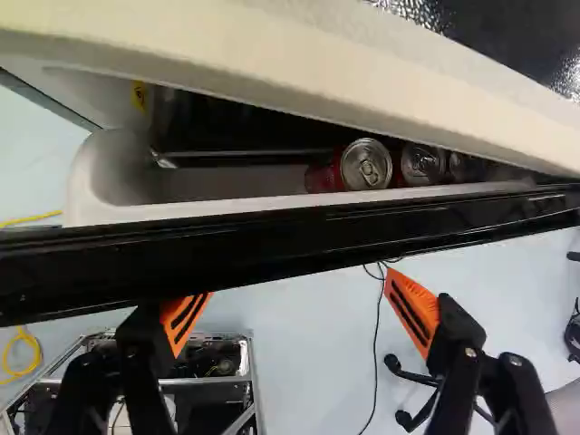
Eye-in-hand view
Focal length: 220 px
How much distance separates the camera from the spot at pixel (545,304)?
148.0 centimetres

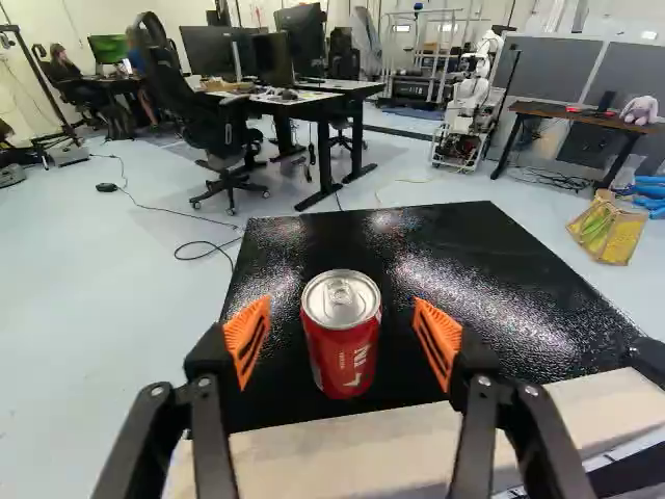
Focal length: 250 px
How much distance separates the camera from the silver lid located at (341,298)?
16.7 centimetres

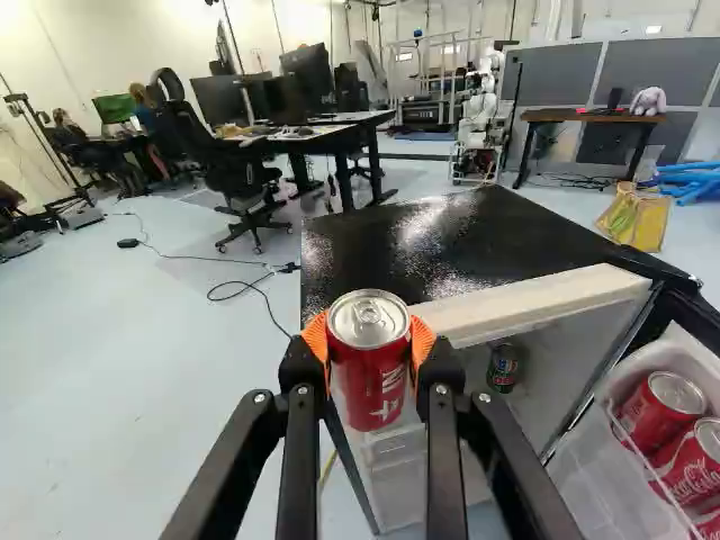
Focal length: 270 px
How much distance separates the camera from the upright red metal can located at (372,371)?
16.7 centimetres

